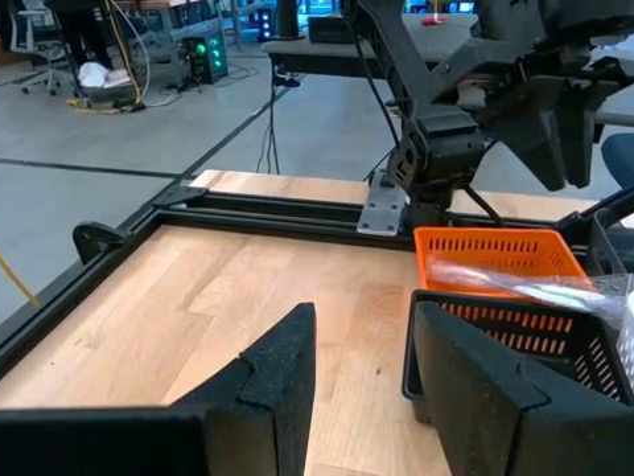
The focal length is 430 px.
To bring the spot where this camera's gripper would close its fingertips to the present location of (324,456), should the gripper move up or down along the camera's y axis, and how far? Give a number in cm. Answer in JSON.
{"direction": "down", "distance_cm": 14.2}

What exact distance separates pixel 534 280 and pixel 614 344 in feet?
0.243

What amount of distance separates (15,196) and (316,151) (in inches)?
74.43

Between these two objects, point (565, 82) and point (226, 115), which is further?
point (226, 115)

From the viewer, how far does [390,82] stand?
0.529 meters

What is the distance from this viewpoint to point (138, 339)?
1.378ft

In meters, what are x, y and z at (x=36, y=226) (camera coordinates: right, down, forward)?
(-1.501, -0.060, 2.290)

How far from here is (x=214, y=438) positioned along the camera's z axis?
37 mm

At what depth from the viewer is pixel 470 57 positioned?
27.0cm

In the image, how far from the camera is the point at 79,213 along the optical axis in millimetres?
2385

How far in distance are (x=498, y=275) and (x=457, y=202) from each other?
231mm

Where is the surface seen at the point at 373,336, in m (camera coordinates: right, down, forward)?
(0.054, 0.095, 0.410)

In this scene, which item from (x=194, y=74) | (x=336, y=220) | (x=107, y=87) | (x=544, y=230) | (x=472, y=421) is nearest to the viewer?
(x=472, y=421)

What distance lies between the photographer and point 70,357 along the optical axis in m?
0.404

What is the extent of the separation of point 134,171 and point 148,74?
1.753 m

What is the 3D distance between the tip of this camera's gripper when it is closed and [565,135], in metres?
0.284

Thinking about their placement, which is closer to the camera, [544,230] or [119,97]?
[544,230]

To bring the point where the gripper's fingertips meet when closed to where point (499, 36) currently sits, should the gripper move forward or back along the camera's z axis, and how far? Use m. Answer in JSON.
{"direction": "forward", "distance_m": 0.198}

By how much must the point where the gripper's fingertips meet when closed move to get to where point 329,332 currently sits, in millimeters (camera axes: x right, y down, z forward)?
(1, 72, 309)

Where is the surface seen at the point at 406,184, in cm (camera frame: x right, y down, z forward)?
(10.5, -6.3, 50.1)

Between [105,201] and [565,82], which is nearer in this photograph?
[565,82]

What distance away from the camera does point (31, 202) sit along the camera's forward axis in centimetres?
251.4

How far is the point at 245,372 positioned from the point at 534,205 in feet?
2.038

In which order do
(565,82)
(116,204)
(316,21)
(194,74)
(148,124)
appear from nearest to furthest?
(565,82), (316,21), (116,204), (148,124), (194,74)

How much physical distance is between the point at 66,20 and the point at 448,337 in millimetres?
4832

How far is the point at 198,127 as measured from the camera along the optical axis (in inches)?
136.63

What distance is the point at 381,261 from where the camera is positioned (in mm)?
509
